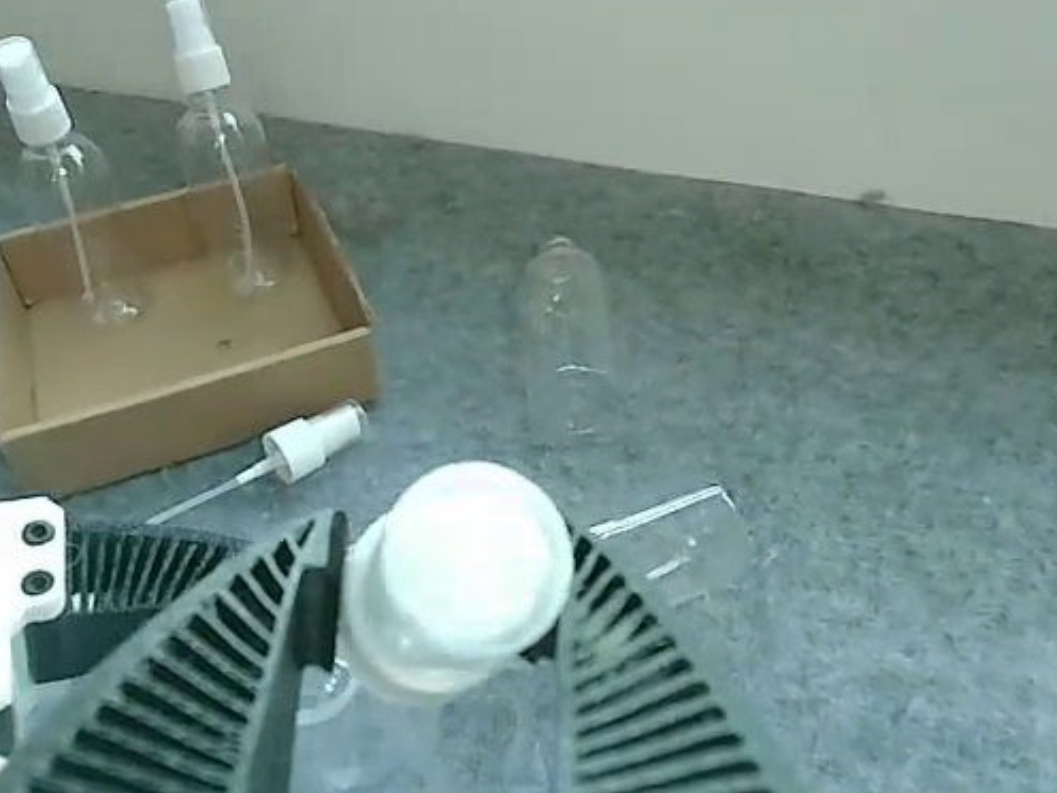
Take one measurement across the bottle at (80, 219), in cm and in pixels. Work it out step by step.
Physical size ≈ 14.3 cm
Endpoints: (12, 37), (119, 322)
Size in pixels = √((119 - 12)² + (322 - 37)²) = 304 px
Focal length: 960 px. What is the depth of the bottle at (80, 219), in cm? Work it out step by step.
Depth = focal length · physical size / size in pixels = 960 · 14.3 / 304 = 45.2 cm
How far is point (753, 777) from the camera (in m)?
0.08
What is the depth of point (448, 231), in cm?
51.7
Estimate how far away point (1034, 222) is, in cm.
47.9
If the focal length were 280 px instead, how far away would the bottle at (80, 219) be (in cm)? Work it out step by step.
Depth = focal length · physical size / size in pixels = 280 · 14.3 / 304 = 13.2 cm
